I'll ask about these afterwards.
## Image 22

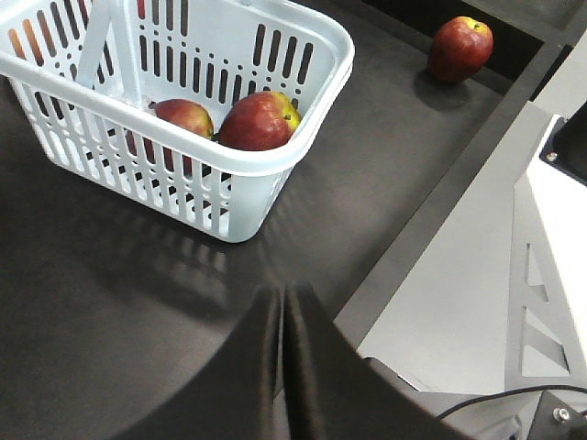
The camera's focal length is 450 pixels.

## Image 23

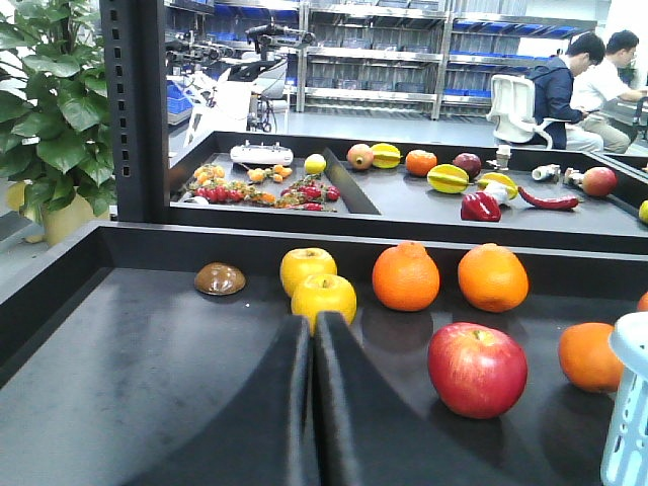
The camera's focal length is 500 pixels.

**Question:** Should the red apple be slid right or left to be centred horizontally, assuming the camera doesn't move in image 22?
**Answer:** left

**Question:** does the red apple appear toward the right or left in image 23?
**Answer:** right

